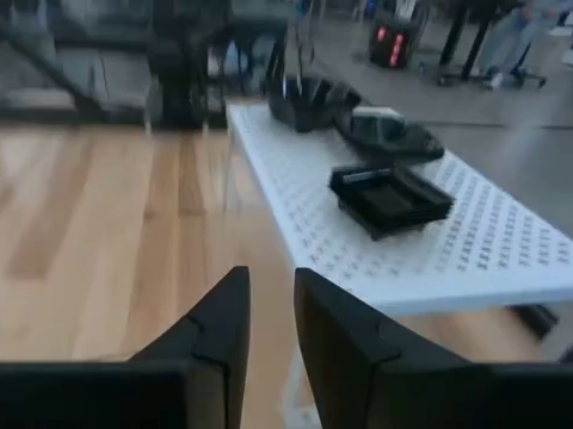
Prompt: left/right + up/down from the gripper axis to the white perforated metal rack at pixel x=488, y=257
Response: 16.1 cm to the right; 6.2 cm down

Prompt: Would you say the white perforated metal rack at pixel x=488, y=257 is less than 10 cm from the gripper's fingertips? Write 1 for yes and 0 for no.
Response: 0

